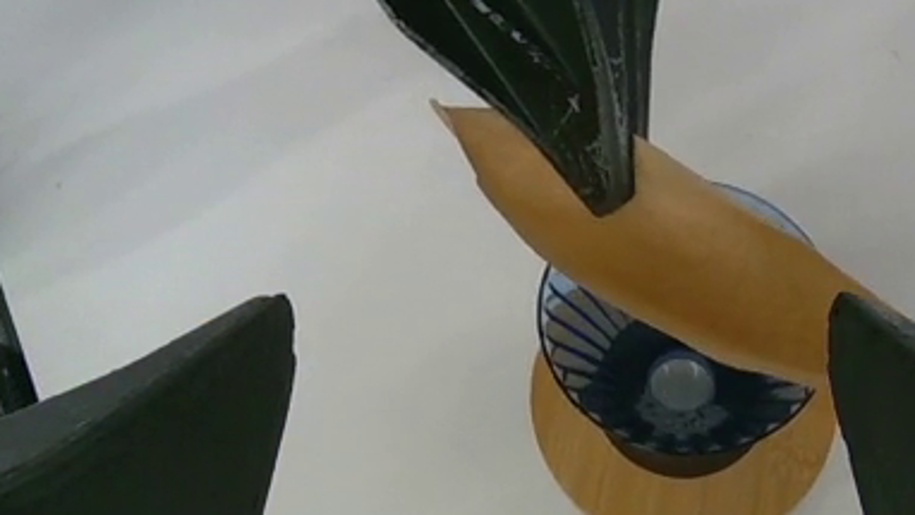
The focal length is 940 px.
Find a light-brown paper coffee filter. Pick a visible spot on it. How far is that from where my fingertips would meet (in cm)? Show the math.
Where the fingertips would meet: pixel (556, 316), depth: about 14.9 cm
Light-brown paper coffee filter: pixel (693, 264), depth: about 23.5 cm
Forward = object depth - fingertip depth = 23.5 - 14.9 = 8.6 cm
Right of the fingertips: about 3.4 cm
Down from the fingertips: about -0.3 cm
Total distance = sqrt(forward^2 + right^2 + down^2) = sqrt(8.6^2 + 3.4^2 + (-0.3)^2) = 9.3 cm
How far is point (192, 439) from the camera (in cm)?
10.8
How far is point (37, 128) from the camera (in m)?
0.601
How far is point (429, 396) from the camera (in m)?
0.484
